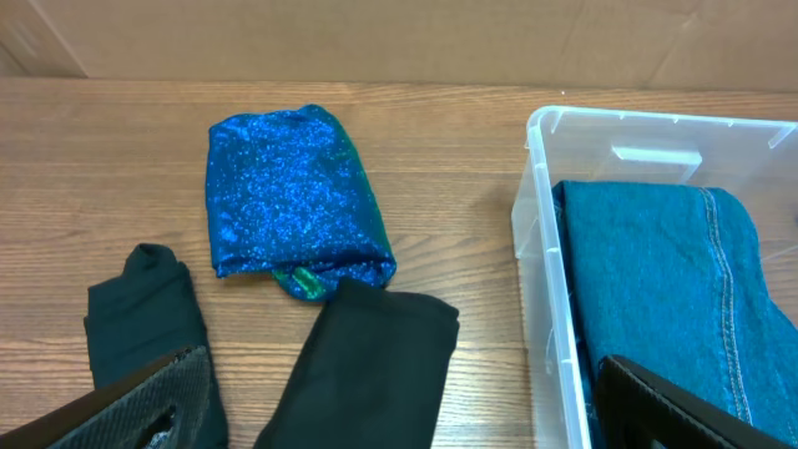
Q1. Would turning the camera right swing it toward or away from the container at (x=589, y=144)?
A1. toward

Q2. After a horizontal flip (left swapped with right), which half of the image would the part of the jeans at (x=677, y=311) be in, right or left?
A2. left

